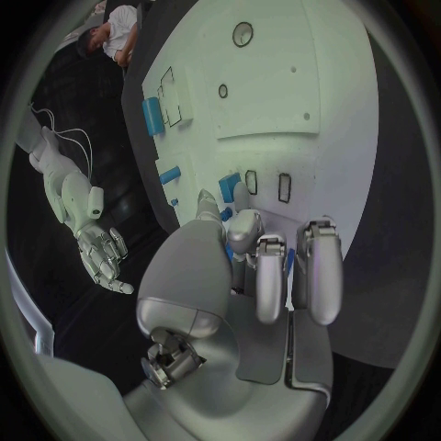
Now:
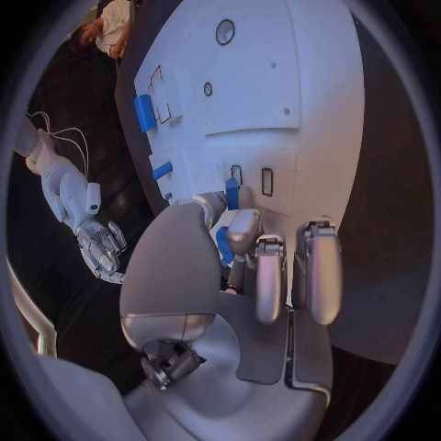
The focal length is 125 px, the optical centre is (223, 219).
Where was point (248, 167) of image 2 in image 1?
[264, 172]
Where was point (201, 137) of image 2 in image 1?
[213, 141]
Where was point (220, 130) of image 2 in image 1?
[234, 133]
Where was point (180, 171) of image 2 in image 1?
[188, 176]
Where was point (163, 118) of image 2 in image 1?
[172, 121]
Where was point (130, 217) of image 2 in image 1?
[132, 223]
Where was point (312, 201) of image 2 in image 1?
[329, 208]
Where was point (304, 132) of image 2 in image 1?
[323, 138]
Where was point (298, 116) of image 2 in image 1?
[317, 121]
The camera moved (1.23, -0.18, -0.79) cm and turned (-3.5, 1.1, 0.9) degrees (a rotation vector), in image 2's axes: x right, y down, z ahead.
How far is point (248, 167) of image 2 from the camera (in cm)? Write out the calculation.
Same point in image 1: (264, 172)
Lens distortion: too large to triangulate
Depth ≈ 12.5 cm
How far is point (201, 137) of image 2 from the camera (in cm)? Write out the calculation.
Same point in image 1: (213, 141)
Lens distortion: too large to triangulate
Depth ≈ 15.4 cm
